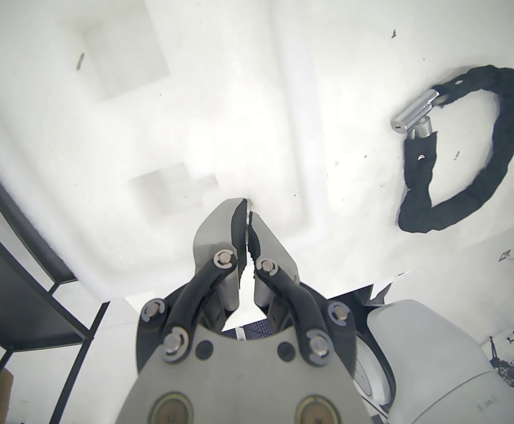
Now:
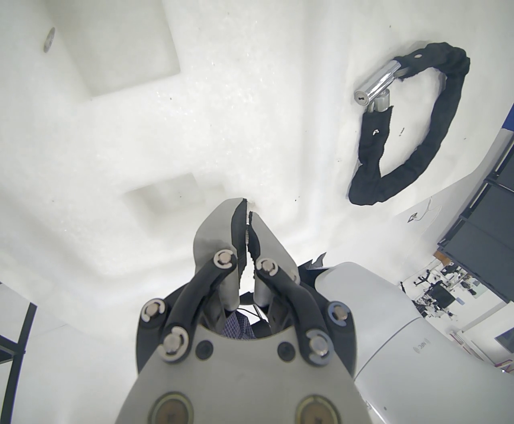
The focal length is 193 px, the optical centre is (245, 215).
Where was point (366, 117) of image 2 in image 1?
[408, 144]
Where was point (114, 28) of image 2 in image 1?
[190, 98]
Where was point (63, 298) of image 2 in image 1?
[136, 287]
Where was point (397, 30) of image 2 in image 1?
[433, 61]
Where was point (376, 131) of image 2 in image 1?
[422, 156]
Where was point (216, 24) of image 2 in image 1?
[259, 86]
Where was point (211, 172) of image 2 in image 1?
[254, 195]
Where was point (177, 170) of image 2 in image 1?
[227, 193]
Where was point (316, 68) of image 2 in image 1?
[347, 106]
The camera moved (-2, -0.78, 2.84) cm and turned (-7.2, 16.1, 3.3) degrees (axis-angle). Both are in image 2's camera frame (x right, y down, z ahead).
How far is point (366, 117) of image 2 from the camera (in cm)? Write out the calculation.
Match in image 1: (408, 144)
Lens distortion: too large to triangulate
Depth ≈ 20.5 cm
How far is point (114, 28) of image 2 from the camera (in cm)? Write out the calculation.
Match in image 1: (190, 98)
Lens distortion: too large to triangulate
Depth ≈ 9.7 cm
